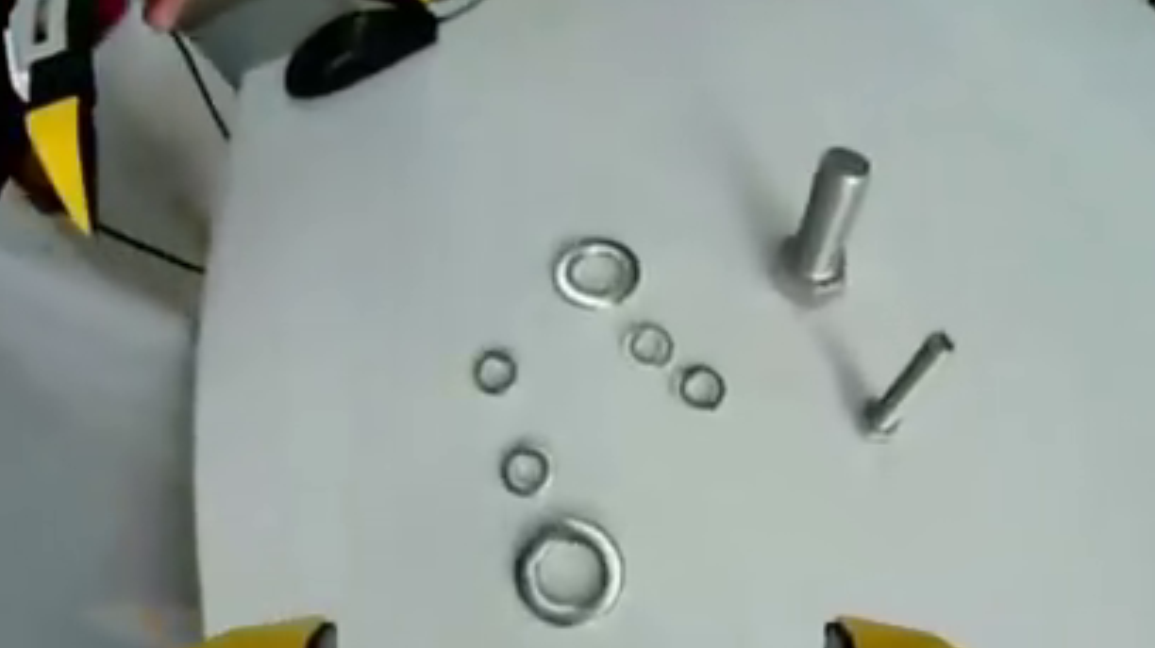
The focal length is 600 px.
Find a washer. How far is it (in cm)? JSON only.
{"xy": [564, 530], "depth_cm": 19.4}
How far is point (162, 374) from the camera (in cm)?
24.8
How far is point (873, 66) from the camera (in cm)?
30.3
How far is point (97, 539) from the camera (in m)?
0.205
